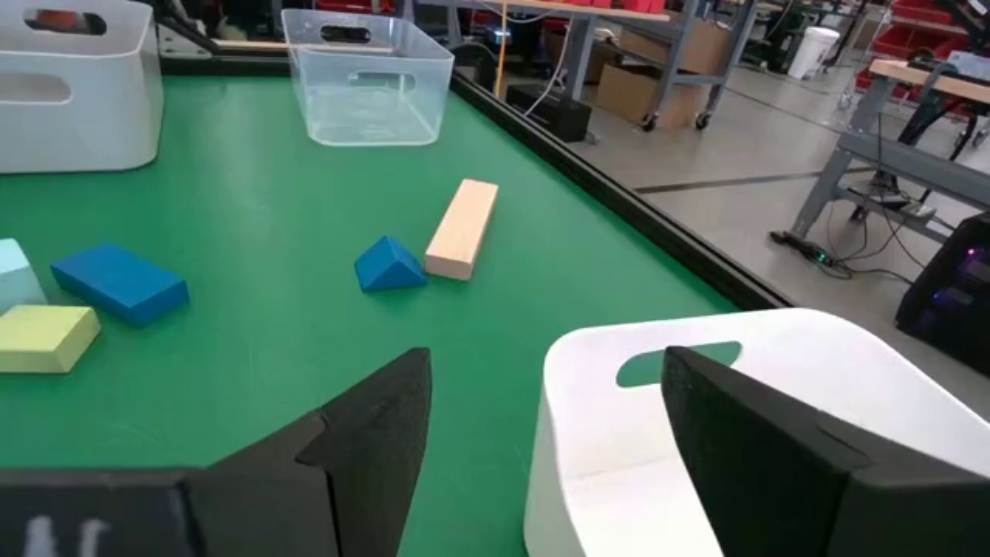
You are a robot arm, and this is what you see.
In the camera's view, shifting the gripper which way, left or right, would narrow the sideways gap to the blue wedge? left
Is 'go right' good advice for getting the gripper to the blue wedge, judging by the camera view? no
